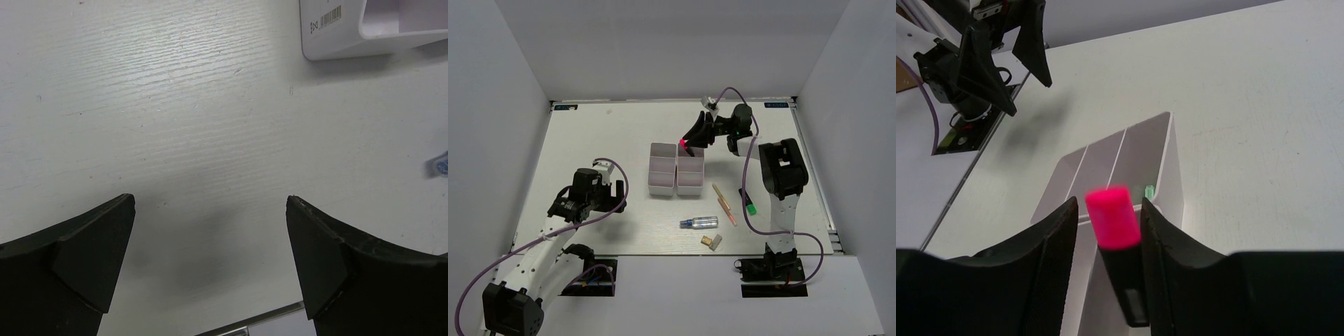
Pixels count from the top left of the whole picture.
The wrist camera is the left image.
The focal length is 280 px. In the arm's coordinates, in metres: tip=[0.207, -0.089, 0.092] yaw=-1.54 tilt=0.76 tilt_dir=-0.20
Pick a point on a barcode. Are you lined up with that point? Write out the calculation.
Barcode: at (332, 17)
Going straight down, the gripper lands at: (192, 176)
Error right in the picture ≈ 0.087 m
Error up in the picture ≈ 0.111 m
Picture right, in the arm's axes = (cos(yaw), sin(yaw)) = (cos(-1.54), sin(-1.54)) = (0.031, -1.000)
Picture up, in the arm's axes = (-sin(yaw), cos(yaw)) = (1.000, 0.031)
Move = error right × picture right + error up × picture up = 0.087 × (0.031, -1.000) + 0.111 × (1.000, 0.031) = (0.114, -0.084) m
Goal = tip + move = (0.207, -0.089) + (0.114, -0.084) = (0.321, -0.173) m
Distance to move = √(0.114² + (-0.084)²) = 0.142 m
Lined up (within 0.02 m)? 0.142 ≥ 0.02, so no
